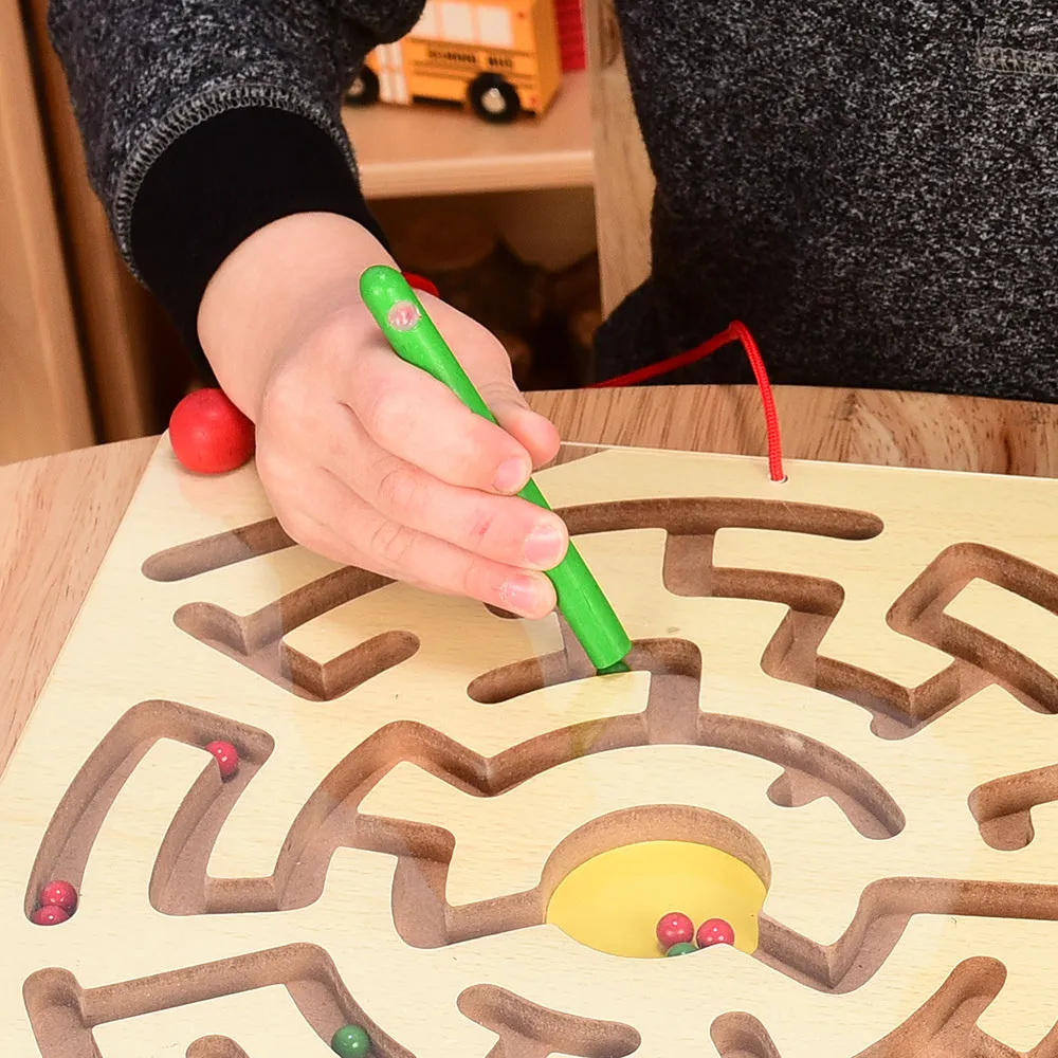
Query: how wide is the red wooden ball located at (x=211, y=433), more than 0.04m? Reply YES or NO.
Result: NO
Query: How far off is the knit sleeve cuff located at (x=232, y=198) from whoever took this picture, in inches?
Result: around 20.7in
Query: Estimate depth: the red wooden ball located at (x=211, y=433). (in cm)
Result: around 52.4cm
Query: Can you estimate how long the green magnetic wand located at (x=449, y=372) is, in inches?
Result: around 3.9in
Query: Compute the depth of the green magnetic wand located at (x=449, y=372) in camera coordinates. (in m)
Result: around 0.459m
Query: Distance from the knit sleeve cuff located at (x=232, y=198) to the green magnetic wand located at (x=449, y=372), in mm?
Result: around 97mm
